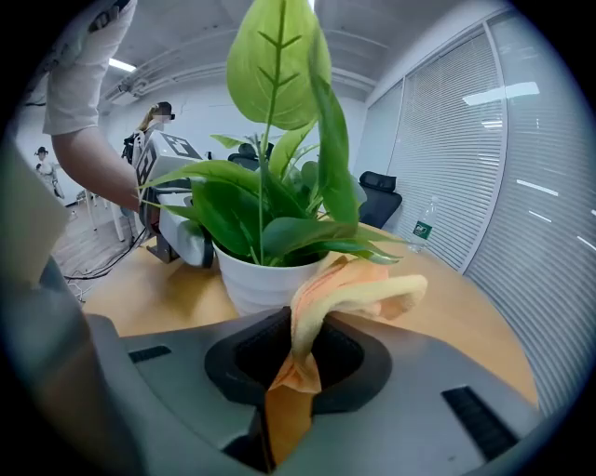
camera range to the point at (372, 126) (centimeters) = 168.4
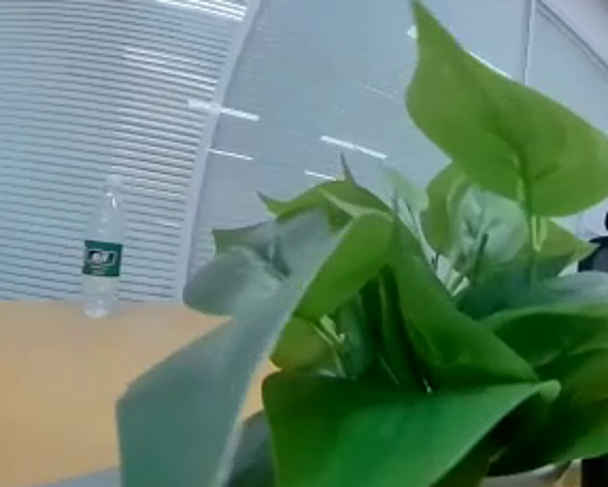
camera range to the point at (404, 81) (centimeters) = 108.3
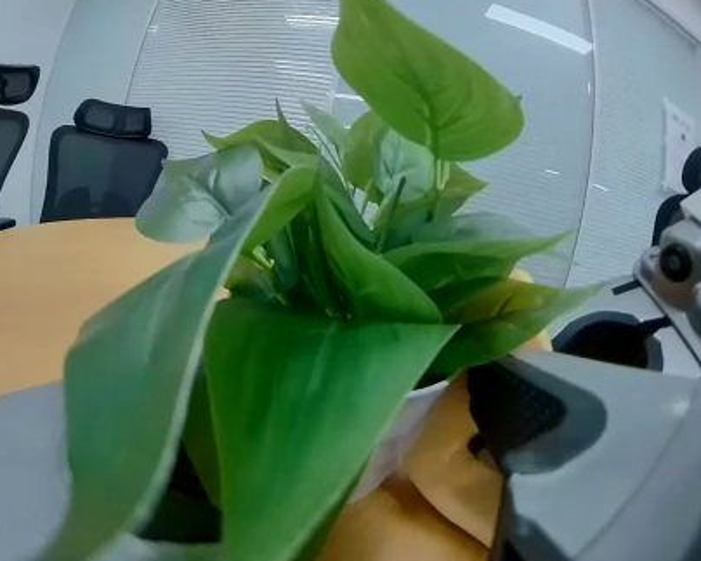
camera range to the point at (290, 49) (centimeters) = 79.3
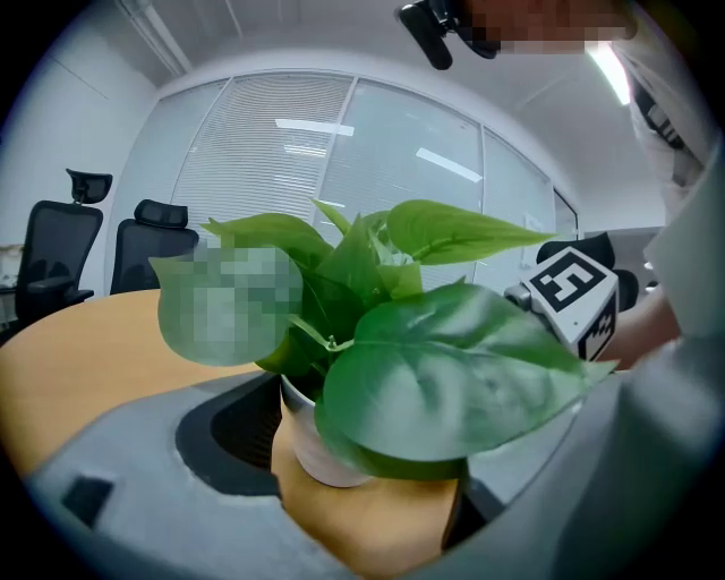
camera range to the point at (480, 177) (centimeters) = 107.1
